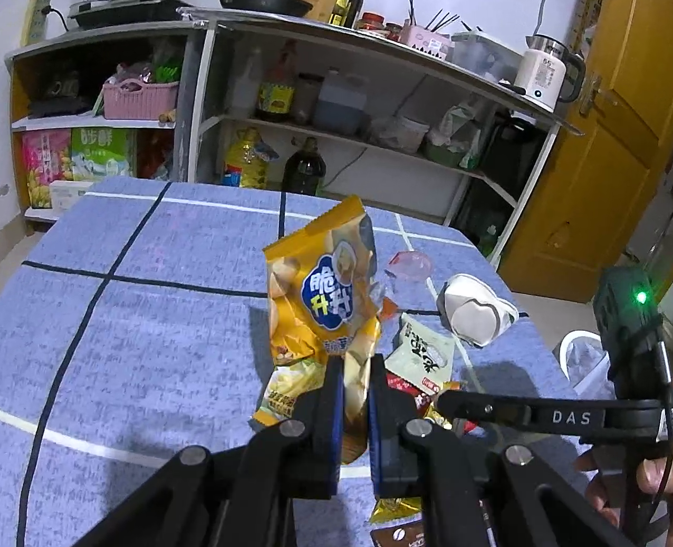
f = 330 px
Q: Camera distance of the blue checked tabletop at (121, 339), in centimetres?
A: 20 centimetres
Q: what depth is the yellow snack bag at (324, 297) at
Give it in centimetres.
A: 12 centimetres
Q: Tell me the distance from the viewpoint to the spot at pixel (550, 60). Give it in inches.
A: 25 inches
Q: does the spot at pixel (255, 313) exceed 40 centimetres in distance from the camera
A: No
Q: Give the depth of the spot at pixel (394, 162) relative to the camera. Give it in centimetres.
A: 127 centimetres
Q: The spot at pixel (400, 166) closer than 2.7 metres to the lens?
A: Yes
